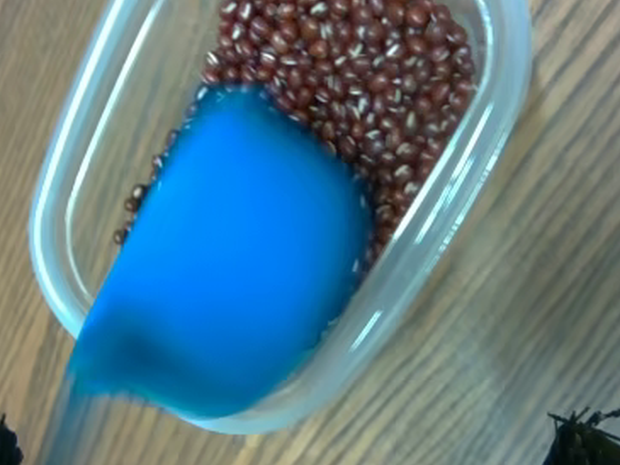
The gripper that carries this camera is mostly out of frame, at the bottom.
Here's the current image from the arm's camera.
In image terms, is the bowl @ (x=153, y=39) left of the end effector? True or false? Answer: True.
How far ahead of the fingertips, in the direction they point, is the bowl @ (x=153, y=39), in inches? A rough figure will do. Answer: 4
